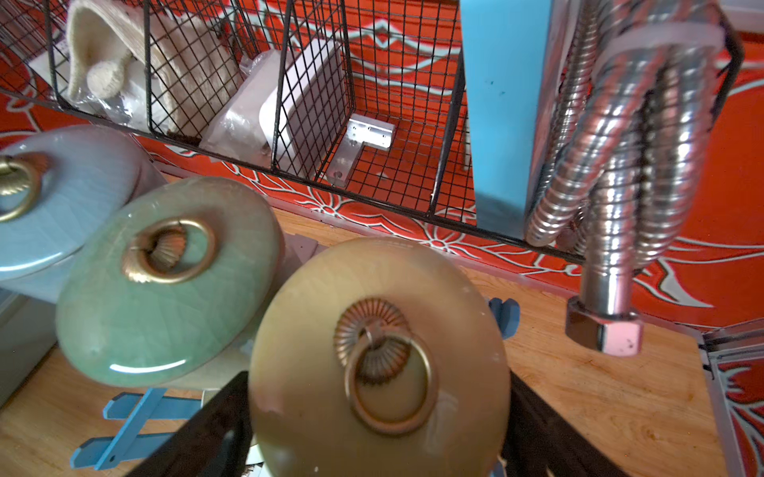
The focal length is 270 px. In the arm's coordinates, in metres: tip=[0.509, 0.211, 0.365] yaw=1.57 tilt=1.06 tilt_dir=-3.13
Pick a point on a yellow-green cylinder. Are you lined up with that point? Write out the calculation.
Yellow-green cylinder: pixel (314, 330)
Spot straight below the gripper: (375, 384)
Gap right in the image ≈ -0.016 m
Gap up in the image ≈ 0.009 m
Image right, in the arm's axes = (cos(yaw), sin(yaw)) = (cos(1.57), sin(1.57)) = (0.001, 1.000)
Image up, in the arm's axes = (-sin(yaw), cos(yaw)) = (-1.000, 0.001)
Move = gap right × image right + gap up × image up = -0.016 × (0.001, 1.000) + 0.009 × (-1.000, 0.001) = (-0.009, -0.016) m
Goal = tip + move = (0.509, 0.211) + (-0.009, -0.016) = (0.500, 0.195) m
Length of the move = √((-0.009)² + (-0.016)²) = 0.018 m
Lined up (within 0.02 m)? 0.018 < 0.02, so yes
